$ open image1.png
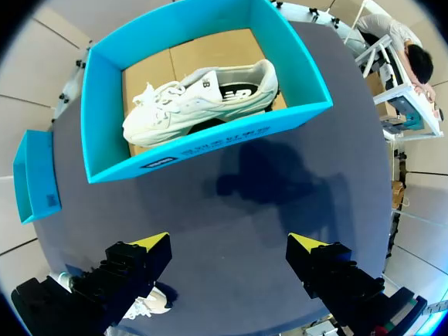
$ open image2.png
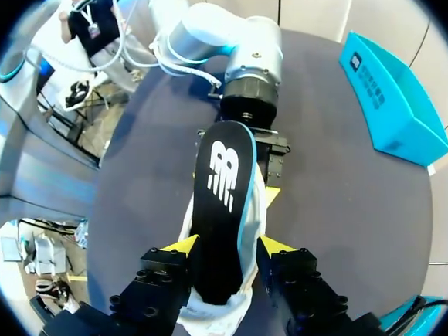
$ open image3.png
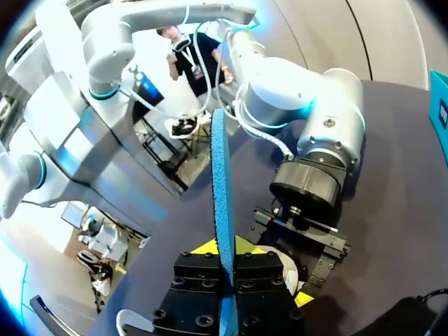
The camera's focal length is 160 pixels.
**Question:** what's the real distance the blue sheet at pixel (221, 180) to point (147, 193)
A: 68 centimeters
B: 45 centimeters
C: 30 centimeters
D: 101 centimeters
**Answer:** A

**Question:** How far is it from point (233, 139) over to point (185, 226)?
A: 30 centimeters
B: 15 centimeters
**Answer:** A

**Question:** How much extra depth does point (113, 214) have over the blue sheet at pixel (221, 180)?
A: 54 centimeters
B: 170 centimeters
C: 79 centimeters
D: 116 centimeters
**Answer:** A

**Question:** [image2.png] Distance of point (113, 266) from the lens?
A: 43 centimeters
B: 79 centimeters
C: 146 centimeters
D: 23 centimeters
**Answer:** D

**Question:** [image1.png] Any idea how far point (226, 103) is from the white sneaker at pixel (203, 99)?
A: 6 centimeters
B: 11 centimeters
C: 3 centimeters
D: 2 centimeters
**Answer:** C

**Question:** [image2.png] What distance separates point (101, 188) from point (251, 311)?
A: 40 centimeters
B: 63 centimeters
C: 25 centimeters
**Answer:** A

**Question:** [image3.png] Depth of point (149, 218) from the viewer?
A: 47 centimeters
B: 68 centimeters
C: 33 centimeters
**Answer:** B

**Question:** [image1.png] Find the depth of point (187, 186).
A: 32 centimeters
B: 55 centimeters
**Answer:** A

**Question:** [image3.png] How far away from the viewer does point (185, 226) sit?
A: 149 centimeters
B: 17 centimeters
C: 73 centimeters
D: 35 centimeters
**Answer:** D

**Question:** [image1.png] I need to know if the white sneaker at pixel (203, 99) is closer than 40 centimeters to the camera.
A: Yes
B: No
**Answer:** A

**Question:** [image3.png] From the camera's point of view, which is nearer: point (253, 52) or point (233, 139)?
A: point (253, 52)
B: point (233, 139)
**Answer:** A

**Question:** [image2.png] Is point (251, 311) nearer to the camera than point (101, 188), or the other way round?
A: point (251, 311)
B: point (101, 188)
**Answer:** A

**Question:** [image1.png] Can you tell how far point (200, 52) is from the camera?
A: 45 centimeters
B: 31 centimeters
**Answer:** B

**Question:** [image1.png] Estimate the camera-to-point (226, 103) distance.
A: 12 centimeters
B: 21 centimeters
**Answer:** B

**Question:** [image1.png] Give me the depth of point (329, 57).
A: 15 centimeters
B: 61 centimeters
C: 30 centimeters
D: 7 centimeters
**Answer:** C

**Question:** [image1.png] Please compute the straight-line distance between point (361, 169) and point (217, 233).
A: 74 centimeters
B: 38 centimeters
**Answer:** B

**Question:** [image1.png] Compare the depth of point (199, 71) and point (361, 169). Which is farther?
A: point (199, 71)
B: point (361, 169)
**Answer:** B

